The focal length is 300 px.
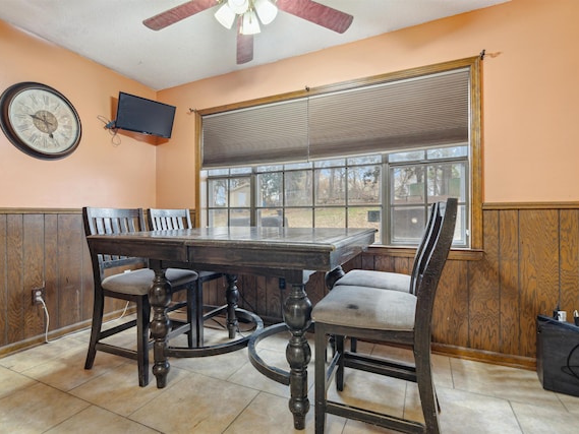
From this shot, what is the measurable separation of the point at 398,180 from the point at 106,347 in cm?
235

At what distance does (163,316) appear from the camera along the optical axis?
1641 millimetres

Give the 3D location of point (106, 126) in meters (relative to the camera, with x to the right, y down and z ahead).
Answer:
(-1.72, -0.85, 2.70)

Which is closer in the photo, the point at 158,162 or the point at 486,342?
the point at 486,342

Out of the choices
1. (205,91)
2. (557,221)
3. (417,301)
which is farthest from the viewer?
(205,91)

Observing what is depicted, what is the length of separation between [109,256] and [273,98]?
73.9 inches

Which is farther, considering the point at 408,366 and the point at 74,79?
the point at 74,79

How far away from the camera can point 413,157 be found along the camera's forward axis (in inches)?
93.0

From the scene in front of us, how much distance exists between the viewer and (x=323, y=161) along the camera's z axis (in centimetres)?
263

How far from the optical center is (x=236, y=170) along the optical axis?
2999 mm

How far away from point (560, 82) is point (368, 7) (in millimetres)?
1283

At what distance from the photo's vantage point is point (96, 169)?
8.64ft

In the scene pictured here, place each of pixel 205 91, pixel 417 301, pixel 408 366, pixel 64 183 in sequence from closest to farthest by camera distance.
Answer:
pixel 417 301 → pixel 408 366 → pixel 64 183 → pixel 205 91

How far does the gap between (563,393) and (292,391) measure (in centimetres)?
152

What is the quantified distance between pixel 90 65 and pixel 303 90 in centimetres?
193

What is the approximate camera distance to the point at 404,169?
7.85 feet

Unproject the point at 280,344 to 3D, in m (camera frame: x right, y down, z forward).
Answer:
(-0.07, 0.96, 2.25)

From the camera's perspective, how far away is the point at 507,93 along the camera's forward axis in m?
2.02

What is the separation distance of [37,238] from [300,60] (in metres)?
2.59

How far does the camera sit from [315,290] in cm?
249

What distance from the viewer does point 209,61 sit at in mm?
2673

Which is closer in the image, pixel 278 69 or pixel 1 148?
pixel 1 148

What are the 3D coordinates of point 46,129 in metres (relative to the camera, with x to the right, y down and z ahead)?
(-1.92, -0.69, 2.25)
